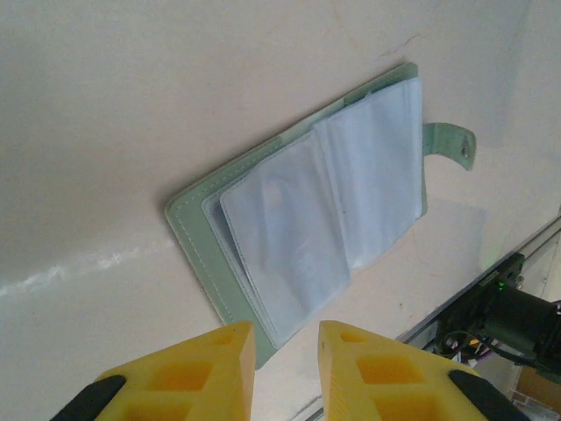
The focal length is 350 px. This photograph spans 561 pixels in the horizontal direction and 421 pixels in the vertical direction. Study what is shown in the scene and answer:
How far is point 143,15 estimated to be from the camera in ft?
0.348

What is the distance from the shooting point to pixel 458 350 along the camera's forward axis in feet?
1.203

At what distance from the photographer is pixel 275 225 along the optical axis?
0.517 feet

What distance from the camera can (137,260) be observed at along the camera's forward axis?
12.7cm

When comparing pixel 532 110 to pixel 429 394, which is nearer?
pixel 429 394

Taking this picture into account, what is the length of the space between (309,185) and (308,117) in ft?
0.104

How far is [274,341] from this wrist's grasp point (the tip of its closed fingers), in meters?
0.092

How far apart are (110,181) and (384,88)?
0.479 feet

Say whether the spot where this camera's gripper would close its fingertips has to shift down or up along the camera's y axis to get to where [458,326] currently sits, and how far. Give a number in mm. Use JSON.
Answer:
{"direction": "down", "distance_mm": 88}

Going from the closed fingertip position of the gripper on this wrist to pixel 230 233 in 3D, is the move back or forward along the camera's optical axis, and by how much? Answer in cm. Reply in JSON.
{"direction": "forward", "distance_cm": 4.9}

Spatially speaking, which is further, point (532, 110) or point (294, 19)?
point (532, 110)

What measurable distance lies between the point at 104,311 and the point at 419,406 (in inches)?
4.35

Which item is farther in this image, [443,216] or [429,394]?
[443,216]

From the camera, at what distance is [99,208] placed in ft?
0.374

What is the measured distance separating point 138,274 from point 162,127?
2.18 inches

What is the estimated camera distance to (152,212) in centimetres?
12.6

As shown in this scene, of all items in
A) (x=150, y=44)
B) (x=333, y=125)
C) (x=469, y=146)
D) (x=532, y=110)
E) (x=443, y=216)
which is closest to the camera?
(x=150, y=44)

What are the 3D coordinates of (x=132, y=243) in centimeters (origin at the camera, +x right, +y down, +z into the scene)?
(-5.4, 1.2, 12.5)

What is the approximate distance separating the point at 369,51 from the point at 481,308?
1.081ft

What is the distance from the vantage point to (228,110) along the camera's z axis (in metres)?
0.133

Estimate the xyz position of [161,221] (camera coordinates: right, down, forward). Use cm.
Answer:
(-4.5, 0.4, 12.9)

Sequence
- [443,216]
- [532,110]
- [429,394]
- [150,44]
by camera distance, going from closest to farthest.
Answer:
[429,394] → [150,44] → [443,216] → [532,110]

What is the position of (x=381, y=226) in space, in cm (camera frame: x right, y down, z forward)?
(6.1, 1.0, 20.9)

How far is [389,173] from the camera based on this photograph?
20.1 centimetres

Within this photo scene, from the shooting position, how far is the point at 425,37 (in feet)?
0.649

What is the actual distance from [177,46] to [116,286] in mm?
87

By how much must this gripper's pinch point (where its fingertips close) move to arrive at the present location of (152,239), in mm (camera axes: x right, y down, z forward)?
(-50, -24, 35)
